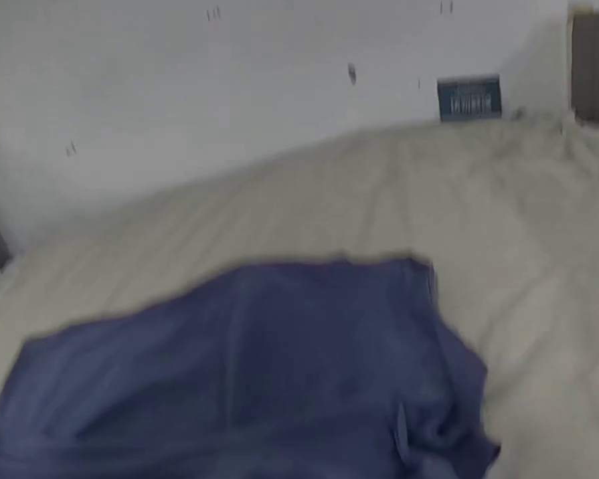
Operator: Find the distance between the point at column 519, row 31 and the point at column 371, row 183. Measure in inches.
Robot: approximately 28.0 inches
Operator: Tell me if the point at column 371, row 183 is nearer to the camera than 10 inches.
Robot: no
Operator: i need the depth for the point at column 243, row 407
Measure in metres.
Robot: approximately 0.280 metres
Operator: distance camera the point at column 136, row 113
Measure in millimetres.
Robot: approximately 1165 millimetres
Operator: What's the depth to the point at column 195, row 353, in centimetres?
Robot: approximately 36.4 centimetres
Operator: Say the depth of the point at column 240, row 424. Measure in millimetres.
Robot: approximately 272 millimetres
